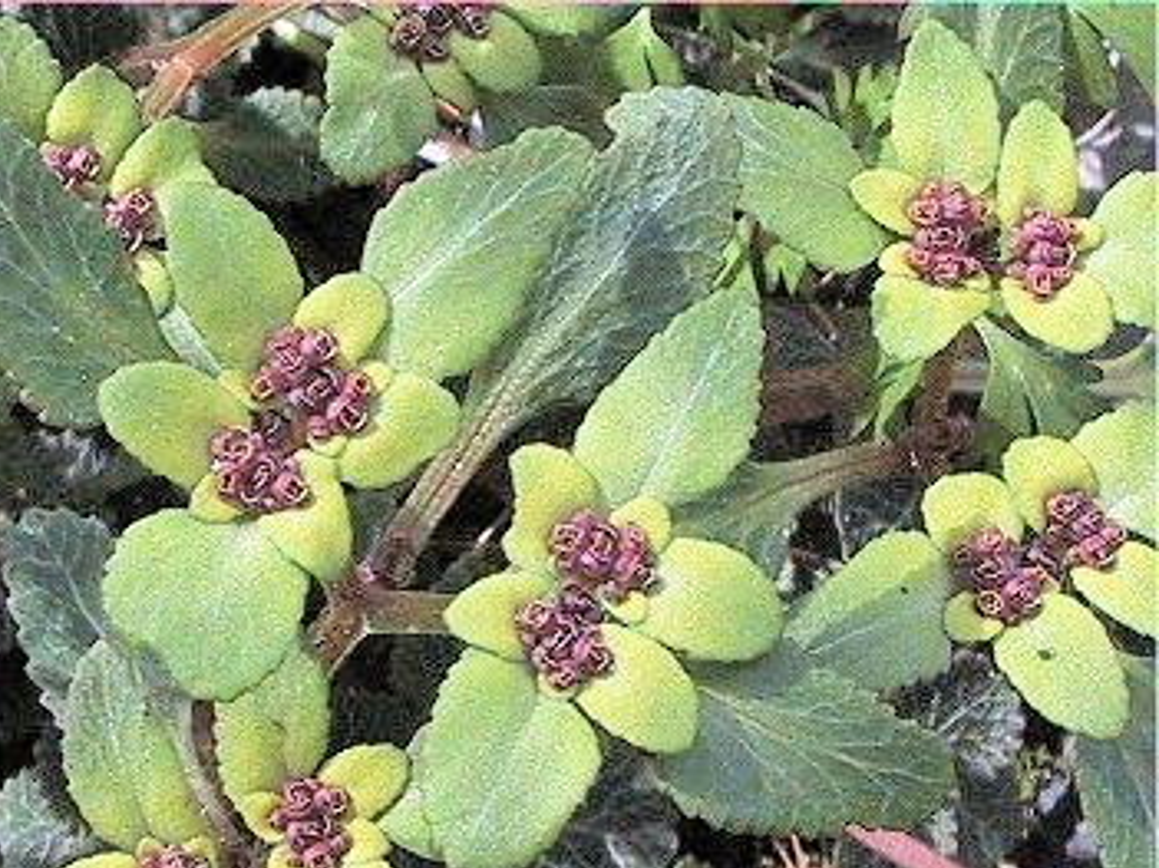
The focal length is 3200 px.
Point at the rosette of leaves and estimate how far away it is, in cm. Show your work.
Location: (596, 602)
Edge pixels: (463, 866), (747, 298)
Size in pixels = sqrt((747 - 463)^2 + (866 - 298)^2) = 635 px
True size ≈ 6.1 cm
Depth = focal length * true size / size in pixels = 3200 * 6.1 / 635 = 30.7 cm
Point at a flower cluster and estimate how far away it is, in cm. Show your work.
Location: (315, 384)
Edge pixels: (265, 344), (364, 424)
Size in pixels = sqrt((364 - 265)^2 + (424 - 344)^2) = 127 px
True size ≈ 1.2 cm
Depth = focal length * true size / size in pixels = 3200 * 1.2 / 127 = 30.2 cm
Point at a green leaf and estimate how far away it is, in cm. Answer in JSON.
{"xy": [34, 259], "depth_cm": 30.4}
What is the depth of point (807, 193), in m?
0.334
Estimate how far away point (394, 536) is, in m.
0.325
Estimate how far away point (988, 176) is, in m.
0.337
